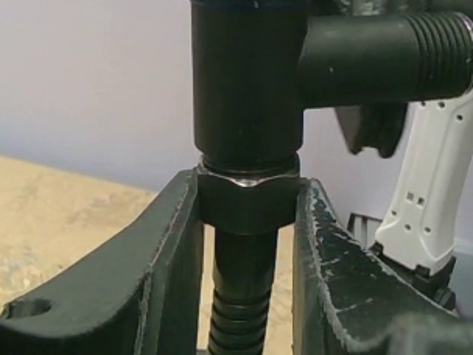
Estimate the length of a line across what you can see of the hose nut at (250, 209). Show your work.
Physical span ≈ 1.2 cm
Edge pixels: (249, 178), (251, 234)
Span in the image = √((251 − 249)² + (234 − 178)²) = 56 px
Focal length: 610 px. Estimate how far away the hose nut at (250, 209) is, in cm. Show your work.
Depth = focal length × physical span / span in the image = 610 × 1.2 / 56 = 13.1 cm
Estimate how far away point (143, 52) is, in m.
0.893
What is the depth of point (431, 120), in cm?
52.5
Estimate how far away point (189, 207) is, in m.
0.118
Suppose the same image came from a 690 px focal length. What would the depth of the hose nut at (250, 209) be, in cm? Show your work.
Depth = focal length × physical span / span in the image = 690 × 1.2 / 56 = 14.8 cm
